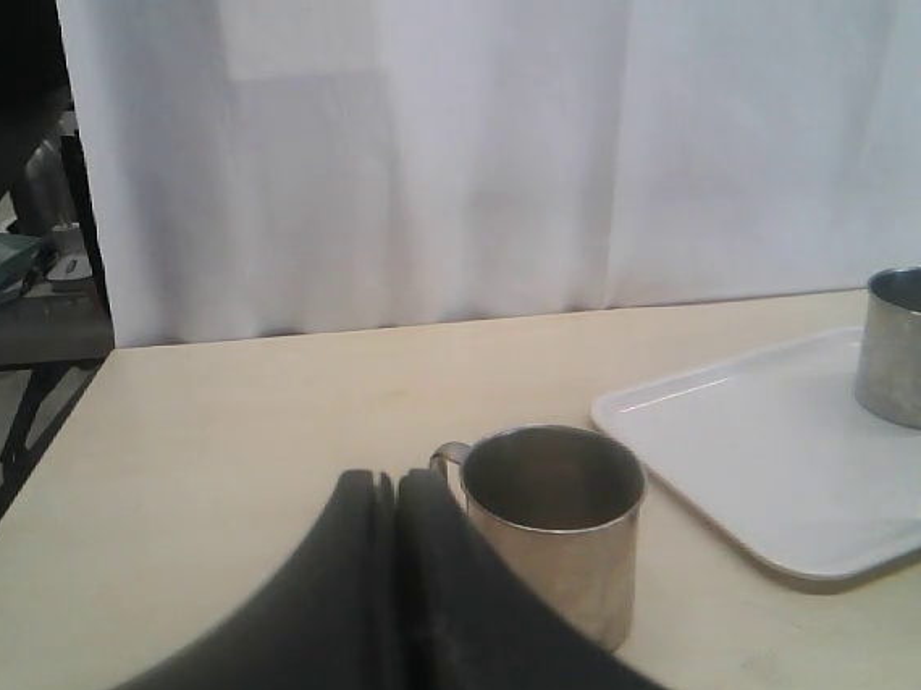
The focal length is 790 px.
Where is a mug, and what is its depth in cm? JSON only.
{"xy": [891, 351], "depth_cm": 48.9}
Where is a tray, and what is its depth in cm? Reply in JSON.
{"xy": [761, 437], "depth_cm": 49.9}
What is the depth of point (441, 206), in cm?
63.7
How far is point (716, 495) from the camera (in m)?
0.452
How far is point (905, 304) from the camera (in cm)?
51.1
